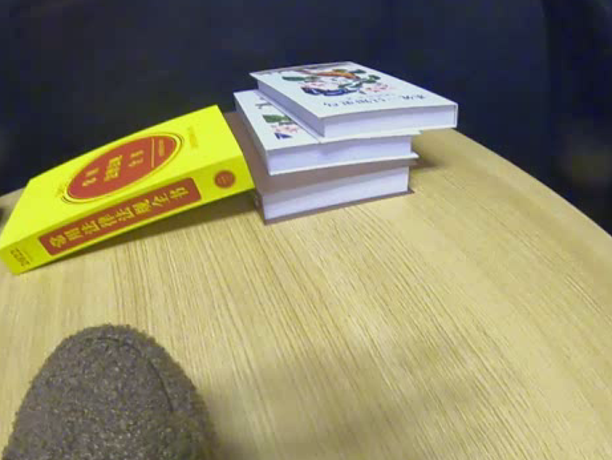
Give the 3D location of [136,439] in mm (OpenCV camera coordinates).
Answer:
(-50, 72, 110)

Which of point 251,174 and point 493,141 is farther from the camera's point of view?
point 493,141

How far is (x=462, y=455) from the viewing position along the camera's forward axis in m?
0.20

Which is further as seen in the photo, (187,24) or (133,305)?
(187,24)

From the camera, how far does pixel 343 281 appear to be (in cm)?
32.9

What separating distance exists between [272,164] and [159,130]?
179 millimetres

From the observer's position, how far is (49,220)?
14.24 inches

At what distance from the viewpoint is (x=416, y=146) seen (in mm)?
523

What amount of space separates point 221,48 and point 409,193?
1.203 ft

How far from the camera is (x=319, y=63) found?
2.086 ft

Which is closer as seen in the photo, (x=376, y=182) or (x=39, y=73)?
(x=376, y=182)

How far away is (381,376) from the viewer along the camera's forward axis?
0.25m

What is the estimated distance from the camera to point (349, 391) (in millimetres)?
242

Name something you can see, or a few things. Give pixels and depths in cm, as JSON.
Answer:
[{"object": "wooden desk", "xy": [469, 394], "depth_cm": 23.5}]

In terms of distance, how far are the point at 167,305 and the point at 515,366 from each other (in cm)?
25.6

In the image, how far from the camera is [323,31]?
610mm

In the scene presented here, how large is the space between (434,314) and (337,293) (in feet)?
0.24

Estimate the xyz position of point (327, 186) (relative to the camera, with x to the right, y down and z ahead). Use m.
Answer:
(0.021, -0.047, 0.407)
